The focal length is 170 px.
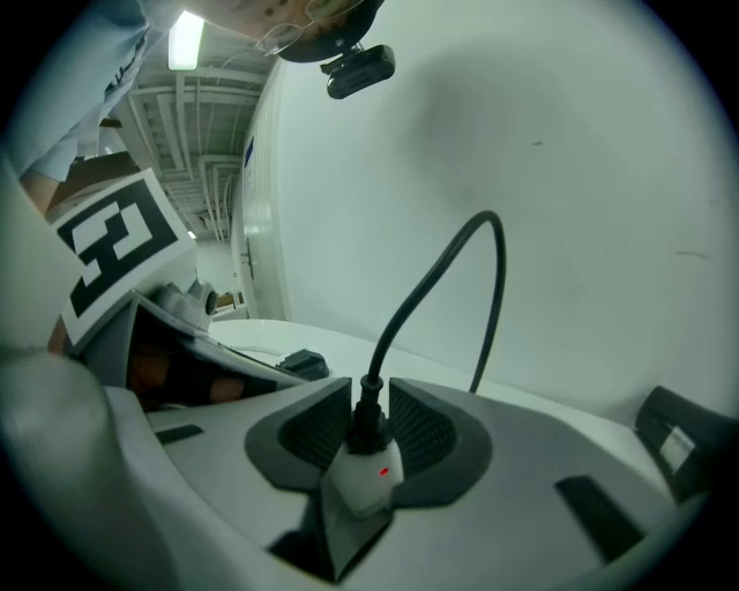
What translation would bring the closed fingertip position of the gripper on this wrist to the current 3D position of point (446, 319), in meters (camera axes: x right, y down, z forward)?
(0.095, -0.022, 0.086)

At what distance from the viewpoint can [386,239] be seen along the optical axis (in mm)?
223

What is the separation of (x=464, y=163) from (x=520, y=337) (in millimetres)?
180

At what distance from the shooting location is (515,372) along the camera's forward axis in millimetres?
144

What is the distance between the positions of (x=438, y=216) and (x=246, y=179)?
0.856 meters

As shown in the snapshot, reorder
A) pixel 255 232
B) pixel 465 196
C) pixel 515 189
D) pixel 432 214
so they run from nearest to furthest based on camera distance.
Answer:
pixel 515 189 → pixel 465 196 → pixel 432 214 → pixel 255 232

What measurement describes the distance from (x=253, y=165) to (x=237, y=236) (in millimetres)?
403

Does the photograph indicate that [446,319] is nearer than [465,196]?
No

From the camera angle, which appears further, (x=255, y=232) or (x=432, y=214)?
(x=255, y=232)

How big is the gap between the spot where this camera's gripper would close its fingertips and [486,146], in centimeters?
22.4

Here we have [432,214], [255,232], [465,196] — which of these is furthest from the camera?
[255,232]

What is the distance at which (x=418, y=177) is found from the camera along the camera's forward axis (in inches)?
6.76

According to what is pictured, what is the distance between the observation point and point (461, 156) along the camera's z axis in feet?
0.443

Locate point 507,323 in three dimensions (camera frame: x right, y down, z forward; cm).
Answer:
(13.5, 3.0, 14.6)

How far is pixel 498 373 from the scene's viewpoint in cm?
16.0

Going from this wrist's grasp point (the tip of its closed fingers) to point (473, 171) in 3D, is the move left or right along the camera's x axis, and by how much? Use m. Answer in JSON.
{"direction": "right", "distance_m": 0.106}

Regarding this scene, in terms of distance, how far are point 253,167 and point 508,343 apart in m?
0.887

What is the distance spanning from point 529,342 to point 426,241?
150 millimetres

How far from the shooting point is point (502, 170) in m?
0.116

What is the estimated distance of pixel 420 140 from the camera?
0.506 feet

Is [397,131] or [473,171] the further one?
[397,131]

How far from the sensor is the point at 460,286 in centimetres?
17.3

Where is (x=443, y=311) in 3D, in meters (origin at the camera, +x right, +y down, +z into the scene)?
(0.085, 0.021, 0.192)

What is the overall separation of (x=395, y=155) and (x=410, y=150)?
0.021 meters

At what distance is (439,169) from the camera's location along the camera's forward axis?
0.505 ft

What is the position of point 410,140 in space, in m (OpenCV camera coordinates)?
(0.046, -0.178, 0.162)
